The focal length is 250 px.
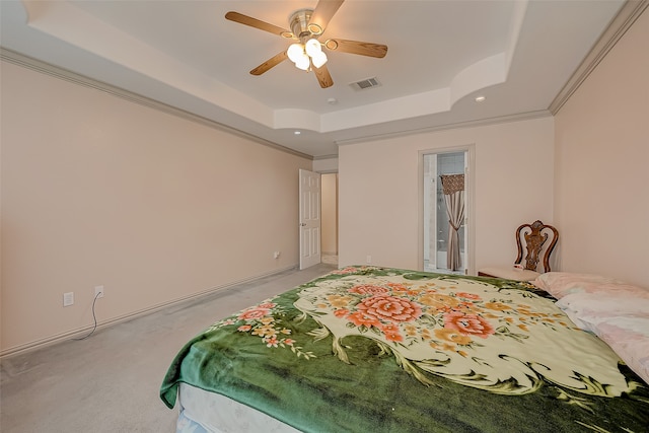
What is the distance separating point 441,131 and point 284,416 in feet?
12.8

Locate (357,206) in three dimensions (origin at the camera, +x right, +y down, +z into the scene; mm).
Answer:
(563, -173, 4352)

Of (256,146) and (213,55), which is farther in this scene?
(256,146)

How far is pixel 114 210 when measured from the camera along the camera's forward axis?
2586mm

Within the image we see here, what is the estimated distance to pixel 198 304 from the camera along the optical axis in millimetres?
3150

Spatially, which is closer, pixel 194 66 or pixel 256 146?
pixel 194 66

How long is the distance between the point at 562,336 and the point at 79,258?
11.6 feet

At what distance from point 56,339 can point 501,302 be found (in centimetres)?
352

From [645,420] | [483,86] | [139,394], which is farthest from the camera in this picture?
[483,86]

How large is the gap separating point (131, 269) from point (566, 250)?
469 cm

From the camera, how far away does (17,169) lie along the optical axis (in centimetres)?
204

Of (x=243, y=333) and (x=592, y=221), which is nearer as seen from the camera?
(x=243, y=333)

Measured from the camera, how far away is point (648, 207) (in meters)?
1.47

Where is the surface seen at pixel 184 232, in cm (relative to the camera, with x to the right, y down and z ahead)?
(-178, 21, 323)

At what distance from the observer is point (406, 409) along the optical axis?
2.41ft

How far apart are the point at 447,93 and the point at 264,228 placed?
3361 millimetres

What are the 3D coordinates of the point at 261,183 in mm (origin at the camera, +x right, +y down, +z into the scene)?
(-1092, -577, 4391)

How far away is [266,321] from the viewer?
1.27 m

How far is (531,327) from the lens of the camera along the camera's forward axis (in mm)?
1192

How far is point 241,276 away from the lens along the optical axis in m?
4.04

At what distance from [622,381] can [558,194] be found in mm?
2952

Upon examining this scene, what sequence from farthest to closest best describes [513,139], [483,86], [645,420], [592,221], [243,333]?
[513,139], [483,86], [592,221], [243,333], [645,420]

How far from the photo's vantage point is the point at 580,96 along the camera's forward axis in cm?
234
